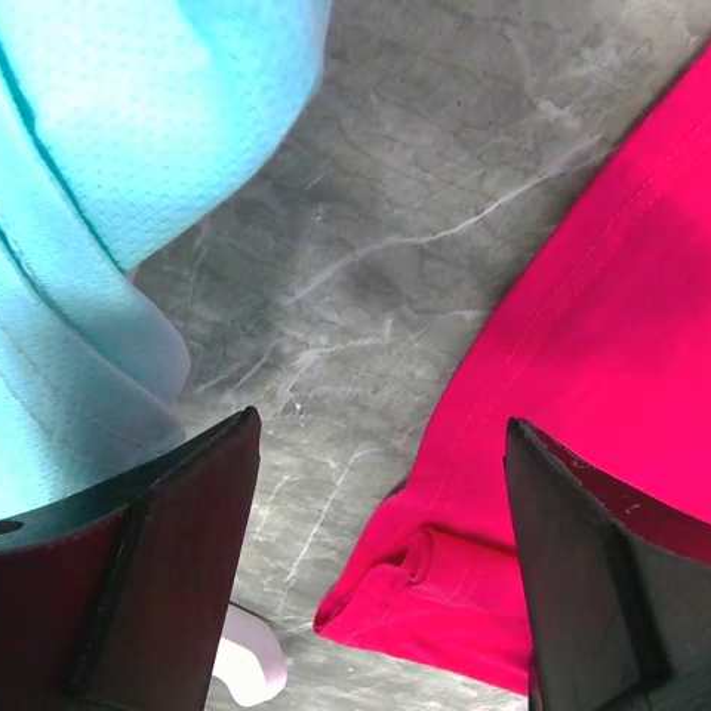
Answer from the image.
What's the range from the camera to the red cloth @ (688, 336)?
1: 84 mm 2: 195 mm 3: 296 mm 4: 128 mm
=> 2
which way to nudge the arm for the red cloth @ (688, 336), left or right
1: right 2: left
=> 1
